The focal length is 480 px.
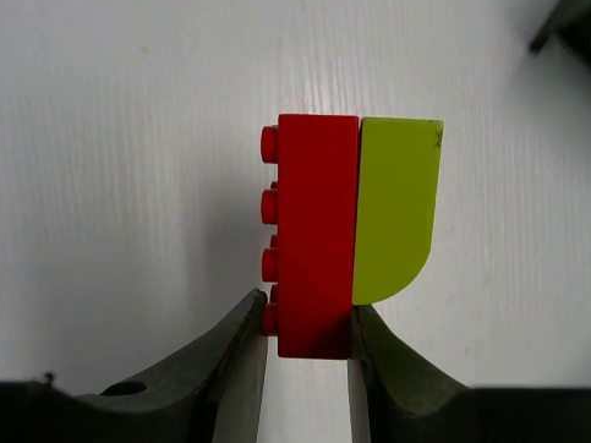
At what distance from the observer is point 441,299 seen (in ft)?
0.810

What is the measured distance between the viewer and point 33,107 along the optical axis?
0.730 feet

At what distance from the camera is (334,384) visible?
0.777ft

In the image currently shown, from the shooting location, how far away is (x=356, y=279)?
0.120 metres

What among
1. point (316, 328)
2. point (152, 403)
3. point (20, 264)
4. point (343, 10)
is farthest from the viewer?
point (343, 10)

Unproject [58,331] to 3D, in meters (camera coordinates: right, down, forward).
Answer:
(-0.107, 0.050, 0.220)

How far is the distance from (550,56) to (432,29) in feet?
0.233

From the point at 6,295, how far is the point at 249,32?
0.537ft

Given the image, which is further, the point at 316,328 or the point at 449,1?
the point at 449,1

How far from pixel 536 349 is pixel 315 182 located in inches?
8.06

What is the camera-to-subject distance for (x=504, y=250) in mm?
253

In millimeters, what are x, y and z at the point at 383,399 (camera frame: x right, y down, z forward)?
(13, 26, 68)

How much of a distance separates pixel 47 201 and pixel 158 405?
187mm

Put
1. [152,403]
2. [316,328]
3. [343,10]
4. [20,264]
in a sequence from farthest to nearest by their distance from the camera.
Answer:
1. [343,10]
2. [20,264]
3. [316,328]
4. [152,403]

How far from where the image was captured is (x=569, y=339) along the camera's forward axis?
0.845 feet

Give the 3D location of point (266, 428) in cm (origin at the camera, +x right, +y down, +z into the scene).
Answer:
(-1.4, 10.2, 23.1)

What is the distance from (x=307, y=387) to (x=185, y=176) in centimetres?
11.8

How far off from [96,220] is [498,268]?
20.4 centimetres

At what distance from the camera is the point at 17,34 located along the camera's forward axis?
0.731 ft

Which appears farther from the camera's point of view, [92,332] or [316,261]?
[92,332]

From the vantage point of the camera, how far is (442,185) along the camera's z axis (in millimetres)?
249

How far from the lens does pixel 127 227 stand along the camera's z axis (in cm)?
22.6
